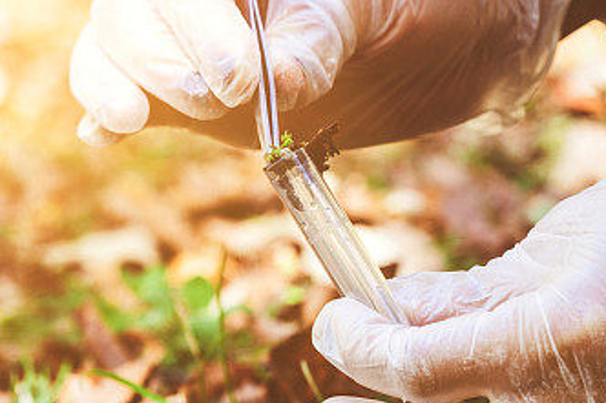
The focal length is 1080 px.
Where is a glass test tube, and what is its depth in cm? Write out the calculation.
Position in the image: (331, 232)
Edges: (282, 157), (402, 323)
Span in the image = sqrt((402 - 282)^2 + (323 - 157)^2) = 205 px
Real span: about 5.4 cm
Distance = focal length * real span / span in the image = 1080 * 5.4 / 205 = 28.4 cm
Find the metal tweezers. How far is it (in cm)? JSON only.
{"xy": [265, 81], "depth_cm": 29.5}
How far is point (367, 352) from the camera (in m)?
0.267
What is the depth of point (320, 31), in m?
0.314
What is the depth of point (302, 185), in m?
0.283
